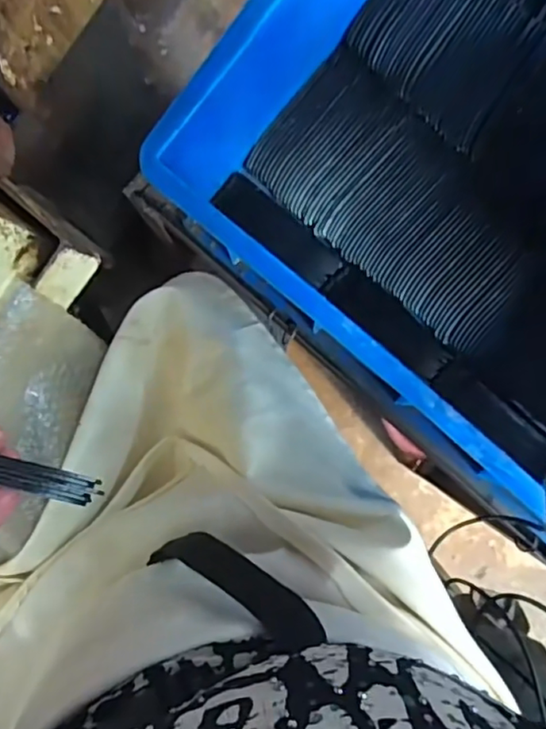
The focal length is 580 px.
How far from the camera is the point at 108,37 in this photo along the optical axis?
0.71m

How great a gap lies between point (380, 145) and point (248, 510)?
34.1 centimetres

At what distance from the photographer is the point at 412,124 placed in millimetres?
538

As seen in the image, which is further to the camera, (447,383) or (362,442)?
(362,442)

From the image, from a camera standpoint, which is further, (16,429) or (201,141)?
(16,429)

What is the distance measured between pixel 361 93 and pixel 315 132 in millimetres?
49

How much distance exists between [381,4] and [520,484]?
15.91 inches

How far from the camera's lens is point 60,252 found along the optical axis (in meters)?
0.45

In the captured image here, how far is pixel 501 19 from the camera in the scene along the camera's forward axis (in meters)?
0.52

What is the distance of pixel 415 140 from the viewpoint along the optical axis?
539 millimetres

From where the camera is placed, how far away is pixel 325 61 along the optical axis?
1.746 feet

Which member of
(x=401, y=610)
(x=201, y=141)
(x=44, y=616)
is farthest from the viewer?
(x=44, y=616)

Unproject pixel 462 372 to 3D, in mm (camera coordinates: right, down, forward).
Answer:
(166, 9, 531)

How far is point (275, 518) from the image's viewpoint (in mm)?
382

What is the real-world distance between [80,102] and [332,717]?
74.5 cm

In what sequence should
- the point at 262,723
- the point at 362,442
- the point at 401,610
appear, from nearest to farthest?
the point at 262,723 < the point at 401,610 < the point at 362,442

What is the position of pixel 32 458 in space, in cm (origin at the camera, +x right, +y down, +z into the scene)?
(-21.2, 8.3, 49.2)

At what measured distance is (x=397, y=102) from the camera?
1.761 ft

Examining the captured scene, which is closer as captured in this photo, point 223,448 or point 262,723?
point 262,723

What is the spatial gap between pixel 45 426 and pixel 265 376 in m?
0.20

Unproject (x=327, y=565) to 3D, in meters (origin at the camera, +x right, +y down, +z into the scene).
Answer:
(0.034, 0.127, 0.360)

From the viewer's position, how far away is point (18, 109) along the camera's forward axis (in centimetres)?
65.0

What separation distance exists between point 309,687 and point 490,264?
454mm
